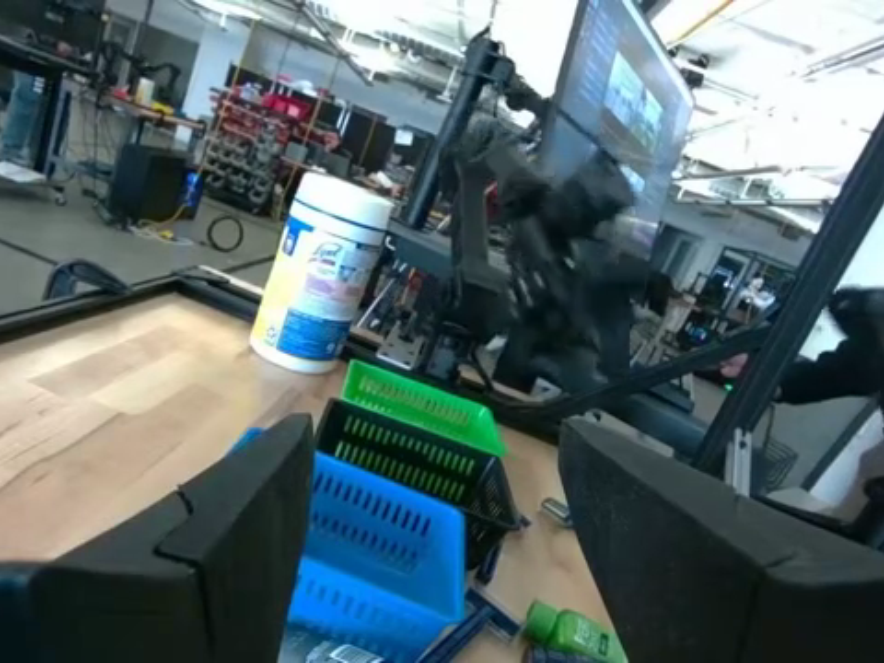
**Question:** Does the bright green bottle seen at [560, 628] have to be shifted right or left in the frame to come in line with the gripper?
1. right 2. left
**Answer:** 2.

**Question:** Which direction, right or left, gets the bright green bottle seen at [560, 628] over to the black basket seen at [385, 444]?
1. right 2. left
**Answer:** 2.

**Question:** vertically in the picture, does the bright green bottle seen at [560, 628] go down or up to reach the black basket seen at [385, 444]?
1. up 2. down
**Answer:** 1.

